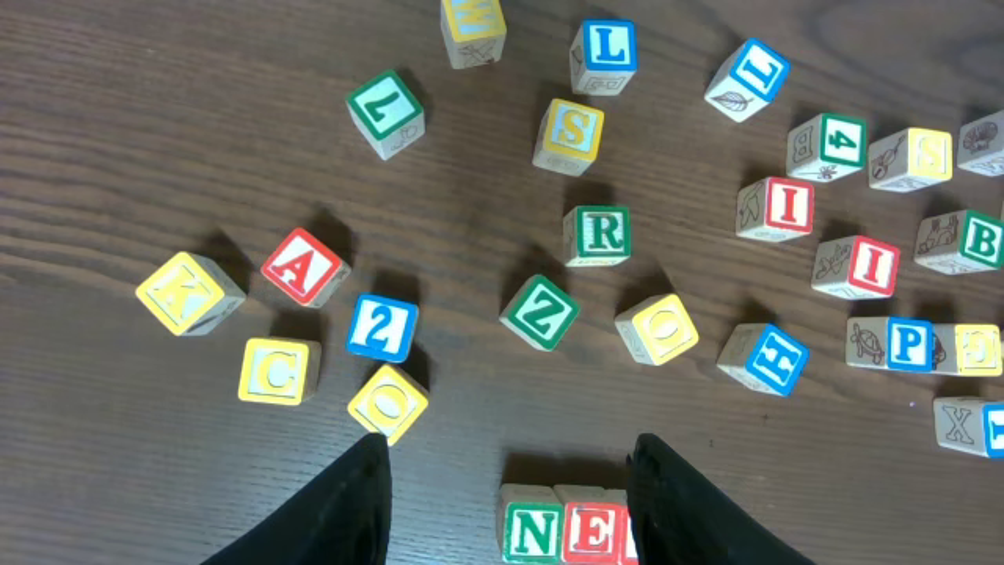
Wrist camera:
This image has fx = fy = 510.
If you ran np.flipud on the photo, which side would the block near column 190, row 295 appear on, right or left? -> left
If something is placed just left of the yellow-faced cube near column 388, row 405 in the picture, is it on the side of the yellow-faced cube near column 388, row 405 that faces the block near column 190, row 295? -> yes
